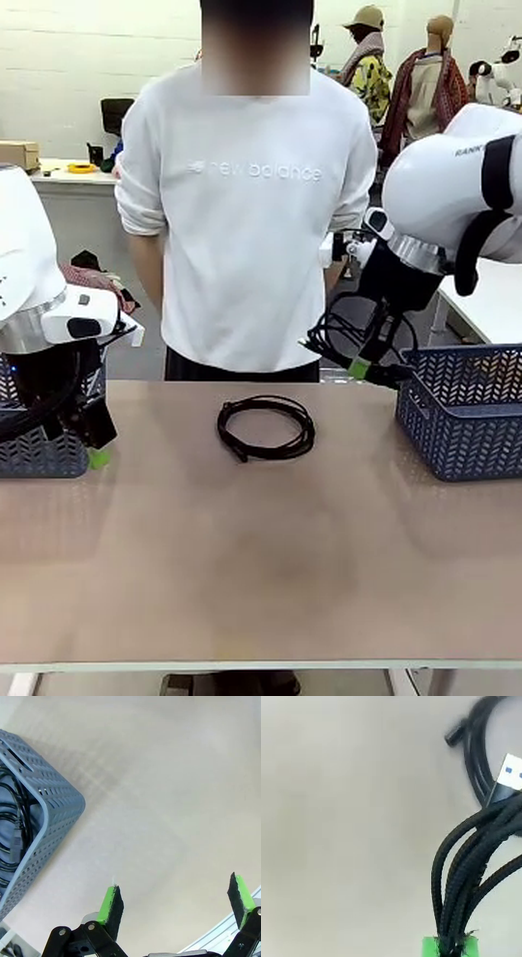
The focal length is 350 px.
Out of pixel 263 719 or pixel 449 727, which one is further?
pixel 263 719

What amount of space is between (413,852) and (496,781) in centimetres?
11.1

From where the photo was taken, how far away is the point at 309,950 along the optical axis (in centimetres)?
36.6

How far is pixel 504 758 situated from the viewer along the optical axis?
0.34m

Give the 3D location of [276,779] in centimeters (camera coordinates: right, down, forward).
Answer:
(-12.9, -5.4, 37.7)

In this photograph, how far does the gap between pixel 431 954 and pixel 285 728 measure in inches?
12.98

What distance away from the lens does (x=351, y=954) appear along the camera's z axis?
359 mm

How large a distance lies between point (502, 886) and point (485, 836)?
23.7 cm

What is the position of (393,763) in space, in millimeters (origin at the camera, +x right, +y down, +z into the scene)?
(2, -66, 359)

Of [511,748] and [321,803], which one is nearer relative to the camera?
[511,748]

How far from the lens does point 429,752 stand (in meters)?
0.35

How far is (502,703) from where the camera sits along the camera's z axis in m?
0.34

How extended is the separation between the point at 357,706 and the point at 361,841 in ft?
0.48

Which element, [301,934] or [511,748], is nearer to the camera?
[511,748]

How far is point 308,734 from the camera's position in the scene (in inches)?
14.71

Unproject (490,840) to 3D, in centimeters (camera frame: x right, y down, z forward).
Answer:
(3.5, 0.5, 12.1)

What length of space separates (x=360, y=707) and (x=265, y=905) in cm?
24.2

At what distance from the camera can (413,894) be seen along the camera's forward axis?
0.35m

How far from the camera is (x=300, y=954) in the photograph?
0.37 meters

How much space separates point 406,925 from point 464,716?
0.23m

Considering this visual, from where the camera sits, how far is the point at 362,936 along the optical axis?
14.09 inches
